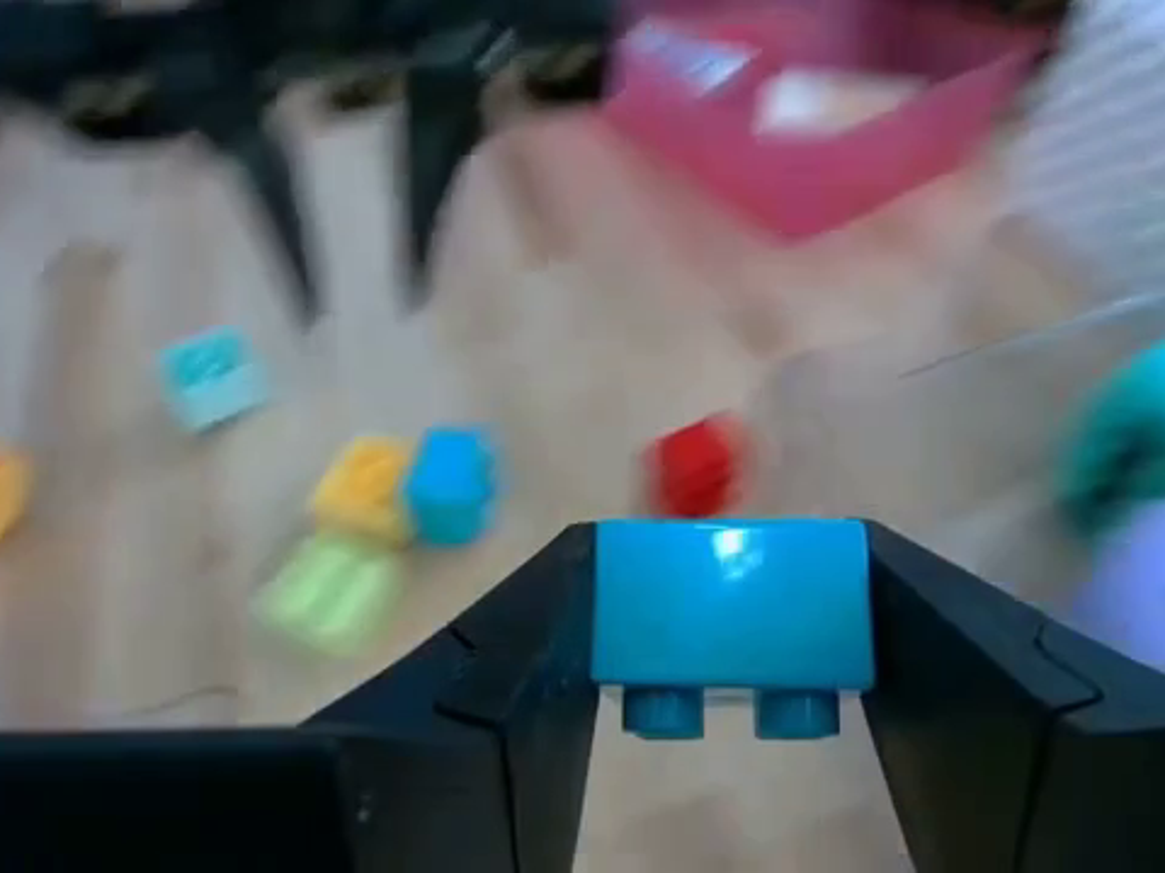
Q1. If the camera had to face the green block at (328,597) squarely, which way would it rotate, left or right? Return JSON.
A1. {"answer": "left"}

Q2. Working up from the photo's lower edge, would the green block at (328,597) be met sooner than the small teal block at (214,379)? Return JSON.
A2. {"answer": "yes"}

Q3. If the photo were rotated 90 degrees clockwise, which would be further left: the small teal block at (214,379) or the green block at (328,597)? Return JSON.
A3. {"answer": "the green block"}

